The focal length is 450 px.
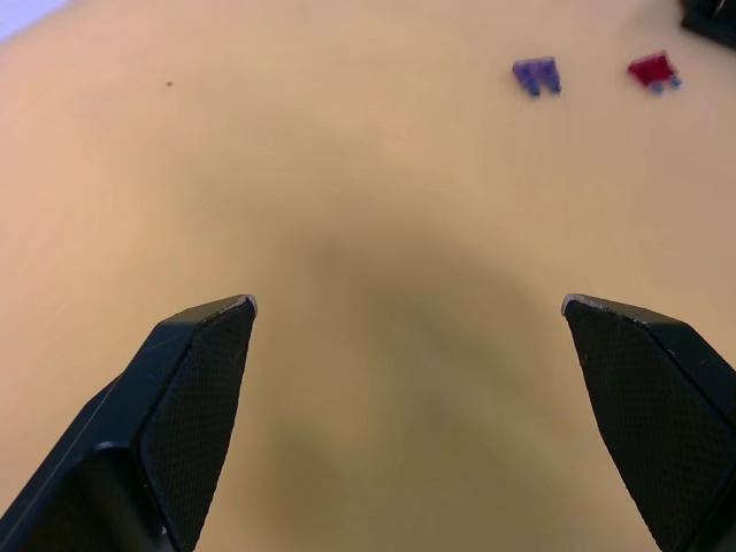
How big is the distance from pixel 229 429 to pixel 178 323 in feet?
0.080

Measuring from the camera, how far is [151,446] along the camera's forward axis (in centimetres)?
5.8

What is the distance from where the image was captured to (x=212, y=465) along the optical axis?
0.247ft

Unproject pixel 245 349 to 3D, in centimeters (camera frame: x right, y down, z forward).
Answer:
(-2.6, 1.6, 9.8)

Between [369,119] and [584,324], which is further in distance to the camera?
[369,119]

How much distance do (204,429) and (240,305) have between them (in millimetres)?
30

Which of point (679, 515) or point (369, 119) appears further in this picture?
point (369, 119)

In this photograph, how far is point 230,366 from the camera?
87 mm

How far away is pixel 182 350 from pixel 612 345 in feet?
0.246

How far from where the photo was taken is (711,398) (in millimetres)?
61

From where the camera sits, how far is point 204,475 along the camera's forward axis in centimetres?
7.2

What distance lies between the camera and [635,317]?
0.078 meters

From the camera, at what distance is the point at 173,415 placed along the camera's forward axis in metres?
0.063

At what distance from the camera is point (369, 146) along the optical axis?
0.190 m

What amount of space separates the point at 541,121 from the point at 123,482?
0.651ft

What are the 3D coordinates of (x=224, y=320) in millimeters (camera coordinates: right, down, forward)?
(-27, 8, 85)

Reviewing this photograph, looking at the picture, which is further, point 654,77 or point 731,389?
point 654,77
